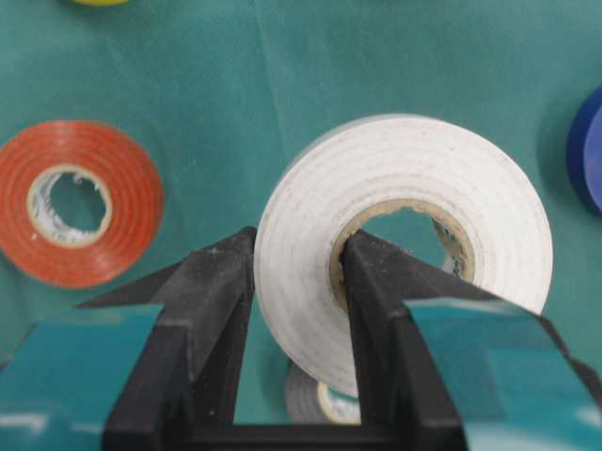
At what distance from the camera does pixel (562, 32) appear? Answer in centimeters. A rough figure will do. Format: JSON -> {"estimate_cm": 27}
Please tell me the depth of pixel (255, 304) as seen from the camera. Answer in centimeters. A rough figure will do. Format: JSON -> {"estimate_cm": 29}
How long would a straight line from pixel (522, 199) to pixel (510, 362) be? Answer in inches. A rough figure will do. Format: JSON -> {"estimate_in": 3}
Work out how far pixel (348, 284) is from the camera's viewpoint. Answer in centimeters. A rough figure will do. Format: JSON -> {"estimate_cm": 13}
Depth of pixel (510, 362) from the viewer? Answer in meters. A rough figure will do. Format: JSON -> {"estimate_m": 0.07}
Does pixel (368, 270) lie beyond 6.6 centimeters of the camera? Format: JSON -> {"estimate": true}
